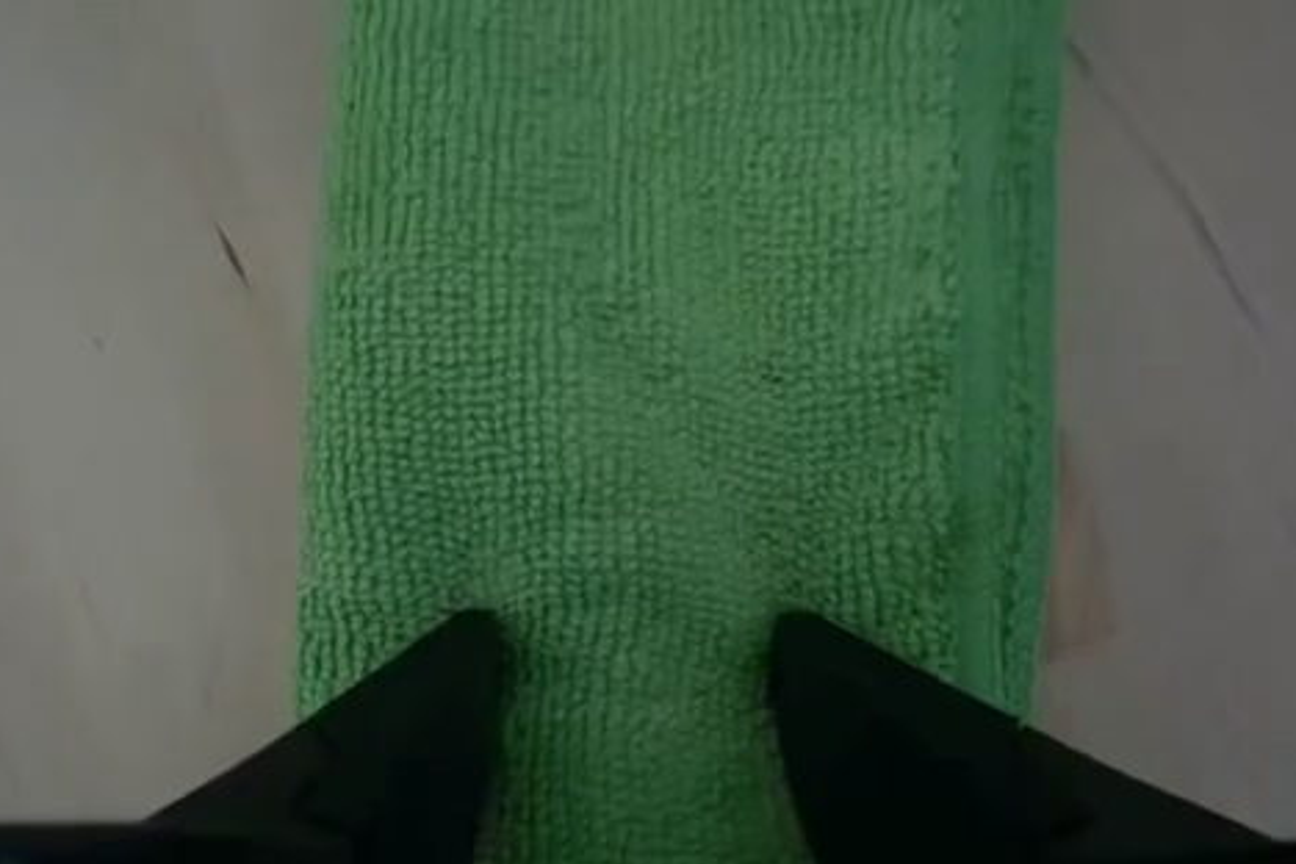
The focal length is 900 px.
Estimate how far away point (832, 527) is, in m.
0.11
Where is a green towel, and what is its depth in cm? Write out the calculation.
Location: (682, 405)
Edges: (308, 462), (1050, 477)
Apparent size = √((1050 - 308)² + (477 - 462)²) = 742 px
True size ≈ 9.1 cm
Depth = focal length × true size / apparent size = 900 × 9.1 / 742 = 11.0 cm
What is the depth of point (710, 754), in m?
0.10
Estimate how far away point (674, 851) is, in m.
0.10
